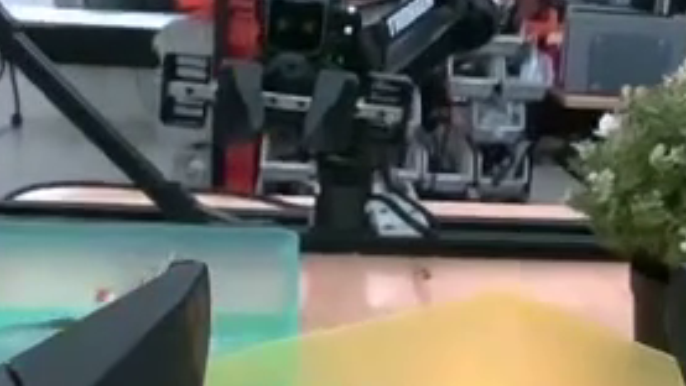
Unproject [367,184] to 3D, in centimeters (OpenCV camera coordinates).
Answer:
(2.4, -0.9, 76.3)

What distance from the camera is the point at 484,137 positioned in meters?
2.385

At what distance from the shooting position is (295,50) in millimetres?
604

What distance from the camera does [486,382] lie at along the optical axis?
0.506 meters

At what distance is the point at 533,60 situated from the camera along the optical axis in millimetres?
2328

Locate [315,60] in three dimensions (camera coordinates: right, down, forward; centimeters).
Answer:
(-2.0, -10.2, 61.4)

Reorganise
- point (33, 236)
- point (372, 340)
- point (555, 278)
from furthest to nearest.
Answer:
1. point (555, 278)
2. point (33, 236)
3. point (372, 340)

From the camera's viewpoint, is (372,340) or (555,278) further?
(555,278)

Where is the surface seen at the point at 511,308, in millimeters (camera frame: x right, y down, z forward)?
(109, 74, 517)

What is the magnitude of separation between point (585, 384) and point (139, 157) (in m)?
0.447

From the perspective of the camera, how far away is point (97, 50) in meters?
4.189

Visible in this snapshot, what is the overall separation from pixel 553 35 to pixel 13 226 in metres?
2.037

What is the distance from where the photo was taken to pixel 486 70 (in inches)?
90.77

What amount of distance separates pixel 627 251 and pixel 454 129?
191.2 cm

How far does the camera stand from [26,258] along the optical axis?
0.612 meters

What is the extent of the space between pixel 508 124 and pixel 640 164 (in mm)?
1895

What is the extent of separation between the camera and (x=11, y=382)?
7.1cm

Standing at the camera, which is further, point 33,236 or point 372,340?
point 33,236

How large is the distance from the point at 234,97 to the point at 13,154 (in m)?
3.438

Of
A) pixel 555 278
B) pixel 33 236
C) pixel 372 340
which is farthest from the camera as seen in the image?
pixel 555 278

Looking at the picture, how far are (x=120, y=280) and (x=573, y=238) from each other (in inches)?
16.89

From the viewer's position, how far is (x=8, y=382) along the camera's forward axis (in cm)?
7.1
